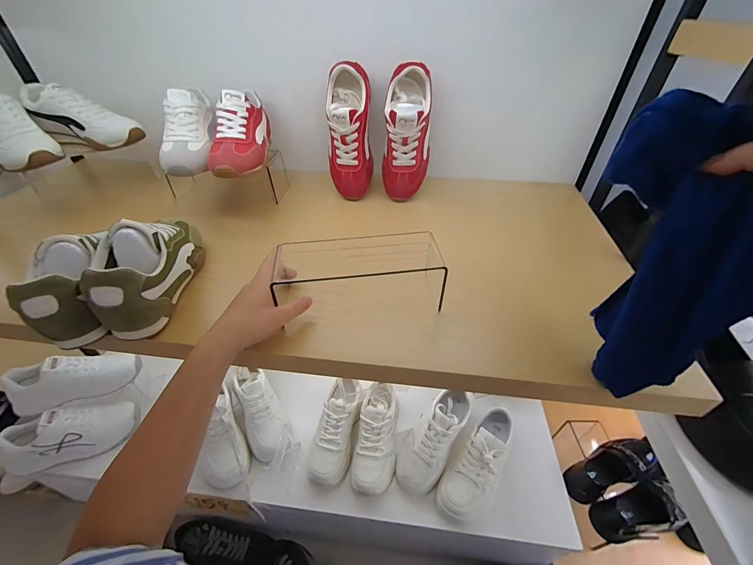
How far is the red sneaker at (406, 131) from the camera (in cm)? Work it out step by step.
Edge pixels: (410, 61), (402, 201)
Actual size across the view: about 26.2 cm
Apparent size = sqrt((410 - 402)^2 + (201 - 61)^2) = 140 px
Focal length: about 320 px
Distance from the camera = focal length * actual size / apparent size = 320 * 26.2 / 140 = 59.9 cm
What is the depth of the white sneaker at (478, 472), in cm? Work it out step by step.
Edge pixels: (508, 411), (445, 516)
Actual size across the view: about 24.7 cm
Apparent size = sqrt((508 - 445)^2 + (516 - 411)^2) = 122 px
Distance from the camera = focal length * actual size / apparent size = 320 * 24.7 / 122 = 64.8 cm
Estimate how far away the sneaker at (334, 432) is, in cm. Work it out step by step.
Edge pixels: (351, 379), (321, 485)
Actual size across the view: about 23.8 cm
Apparent size = sqrt((351 - 321)^2 + (485 - 379)^2) = 110 px
Distance from the camera = focal length * actual size / apparent size = 320 * 23.8 / 110 = 69.2 cm
